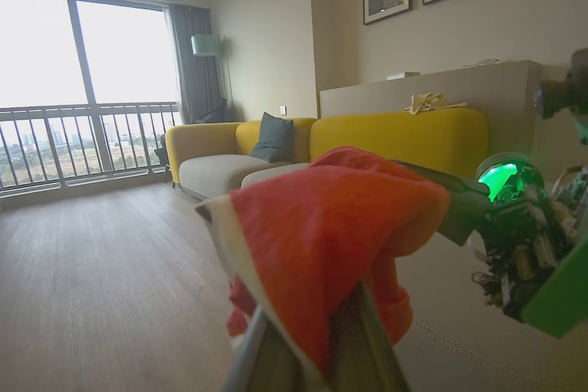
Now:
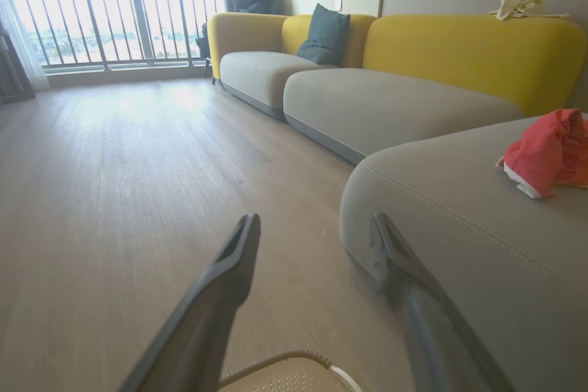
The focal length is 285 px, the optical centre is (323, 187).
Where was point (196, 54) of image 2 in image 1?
[156, 162]
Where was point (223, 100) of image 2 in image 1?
[183, 203]
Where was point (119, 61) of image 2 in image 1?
[77, 177]
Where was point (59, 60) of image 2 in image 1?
[14, 182]
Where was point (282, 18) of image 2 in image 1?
[235, 125]
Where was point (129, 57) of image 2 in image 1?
[87, 171]
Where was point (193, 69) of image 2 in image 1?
[153, 176]
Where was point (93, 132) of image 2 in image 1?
[45, 255]
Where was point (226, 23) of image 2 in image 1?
[183, 135]
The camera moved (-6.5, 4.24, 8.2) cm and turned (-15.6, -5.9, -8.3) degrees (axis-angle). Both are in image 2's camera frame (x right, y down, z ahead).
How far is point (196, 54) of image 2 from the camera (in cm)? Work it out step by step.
In image 1: (156, 162)
Lens distortion: small
Corrected for the turn = (156, 162) rotated by (15.6, 5.9, 8.3) degrees = (194, 61)
Disparity in y = 61 - 54 = 7 px, too small to triangulate
Depth ≈ 313.6 cm
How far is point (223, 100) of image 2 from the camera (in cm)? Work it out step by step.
In image 1: (183, 203)
Lens distortion: small
Corrected for the turn = (183, 203) rotated by (15.6, 5.9, 8.3) degrees = (219, 107)
Disparity in y = 107 - 100 = 7 px, too small to triangulate
Depth ≈ 225.6 cm
